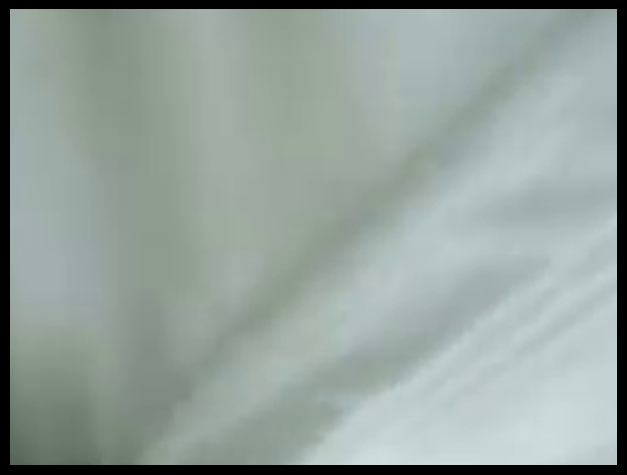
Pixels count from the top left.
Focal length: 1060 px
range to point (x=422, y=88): 138 millimetres.
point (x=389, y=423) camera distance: 153 millimetres.
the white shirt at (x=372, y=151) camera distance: 140 millimetres.
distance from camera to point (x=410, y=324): 148 millimetres.
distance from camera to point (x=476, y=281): 147 millimetres.
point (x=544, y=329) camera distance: 150 millimetres.
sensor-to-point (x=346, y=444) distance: 153 millimetres.
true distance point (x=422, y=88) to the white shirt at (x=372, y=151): 10 millimetres.
